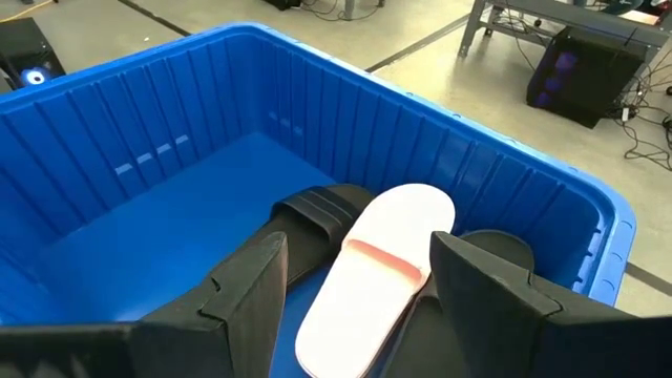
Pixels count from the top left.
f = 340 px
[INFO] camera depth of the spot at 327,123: 523 mm
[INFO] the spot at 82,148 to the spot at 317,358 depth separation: 112 mm
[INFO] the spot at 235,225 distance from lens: 512 mm
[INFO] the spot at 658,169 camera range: 2005 mm
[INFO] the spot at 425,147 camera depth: 422 mm
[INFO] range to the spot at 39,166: 412 mm
